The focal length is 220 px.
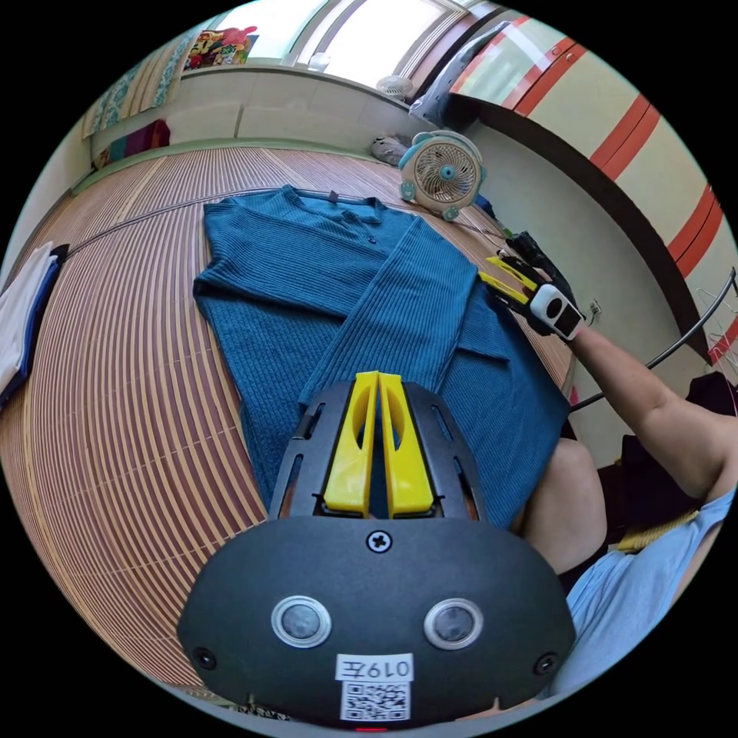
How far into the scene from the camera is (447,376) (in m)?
0.305

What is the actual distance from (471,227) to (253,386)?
112.4cm

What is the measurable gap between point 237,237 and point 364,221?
288 mm

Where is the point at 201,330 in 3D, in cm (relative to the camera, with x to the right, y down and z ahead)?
(-18.1, -4.8, 18.6)

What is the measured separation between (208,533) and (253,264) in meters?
0.297

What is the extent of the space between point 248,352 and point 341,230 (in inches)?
12.18

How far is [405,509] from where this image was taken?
0.062 meters

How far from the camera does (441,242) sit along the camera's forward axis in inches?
19.80

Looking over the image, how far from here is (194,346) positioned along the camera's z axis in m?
0.176

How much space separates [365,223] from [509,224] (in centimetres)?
147.7

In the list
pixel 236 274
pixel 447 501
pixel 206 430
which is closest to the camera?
pixel 447 501

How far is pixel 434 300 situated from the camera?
0.367m

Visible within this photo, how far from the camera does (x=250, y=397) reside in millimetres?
164

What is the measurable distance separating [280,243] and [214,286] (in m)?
0.139

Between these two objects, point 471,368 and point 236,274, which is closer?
point 236,274

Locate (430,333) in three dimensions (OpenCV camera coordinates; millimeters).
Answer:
(89, -65, 321)

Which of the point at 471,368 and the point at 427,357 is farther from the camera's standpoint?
the point at 471,368

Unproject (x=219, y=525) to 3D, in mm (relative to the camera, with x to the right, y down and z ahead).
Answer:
(-127, 124, 127)

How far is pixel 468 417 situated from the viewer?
0.957 feet

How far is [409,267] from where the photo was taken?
0.378 m

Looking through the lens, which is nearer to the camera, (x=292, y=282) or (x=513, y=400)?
(x=292, y=282)

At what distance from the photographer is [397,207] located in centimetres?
58.5

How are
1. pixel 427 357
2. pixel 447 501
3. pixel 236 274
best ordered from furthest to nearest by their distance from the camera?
pixel 427 357
pixel 236 274
pixel 447 501
